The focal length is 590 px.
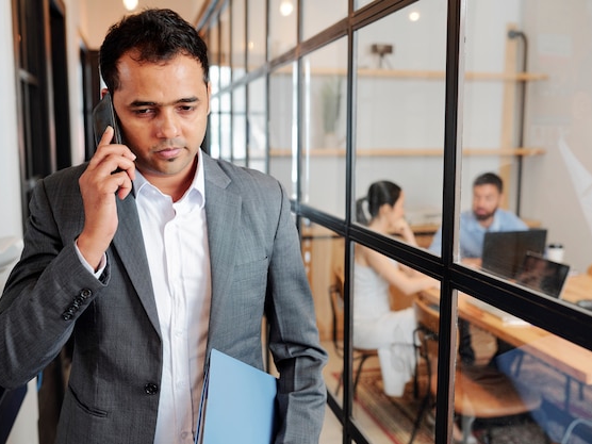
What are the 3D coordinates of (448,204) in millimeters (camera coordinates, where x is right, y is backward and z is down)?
(329, -1270, -37)

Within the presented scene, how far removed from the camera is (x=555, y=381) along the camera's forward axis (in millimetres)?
1535

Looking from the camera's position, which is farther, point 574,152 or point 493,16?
point 493,16

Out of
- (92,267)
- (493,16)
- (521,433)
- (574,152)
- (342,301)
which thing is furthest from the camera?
(493,16)

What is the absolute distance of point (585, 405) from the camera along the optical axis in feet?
4.40

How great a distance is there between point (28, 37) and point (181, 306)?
302 centimetres

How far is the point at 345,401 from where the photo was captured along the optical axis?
6.52 feet

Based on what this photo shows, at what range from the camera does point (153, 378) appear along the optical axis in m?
1.04

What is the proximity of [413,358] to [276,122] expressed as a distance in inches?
60.3

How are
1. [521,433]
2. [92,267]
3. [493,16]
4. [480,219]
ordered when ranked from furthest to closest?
1. [493,16]
2. [480,219]
3. [521,433]
4. [92,267]

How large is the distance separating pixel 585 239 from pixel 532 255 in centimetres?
36

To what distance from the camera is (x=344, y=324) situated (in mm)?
2014

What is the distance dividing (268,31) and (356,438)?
83.8 inches

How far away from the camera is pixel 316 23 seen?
2254 millimetres

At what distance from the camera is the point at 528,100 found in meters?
4.36

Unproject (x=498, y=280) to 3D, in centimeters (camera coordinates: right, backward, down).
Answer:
(38, -109, 11)

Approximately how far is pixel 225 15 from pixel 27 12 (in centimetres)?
169

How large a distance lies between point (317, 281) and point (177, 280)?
182 cm

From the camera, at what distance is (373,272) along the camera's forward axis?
2.05 metres

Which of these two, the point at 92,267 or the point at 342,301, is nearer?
the point at 92,267

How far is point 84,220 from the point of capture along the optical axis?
1028mm

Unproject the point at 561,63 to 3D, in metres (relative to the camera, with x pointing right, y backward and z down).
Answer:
(1.60, -3.55, -0.95)

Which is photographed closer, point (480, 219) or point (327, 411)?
point (327, 411)
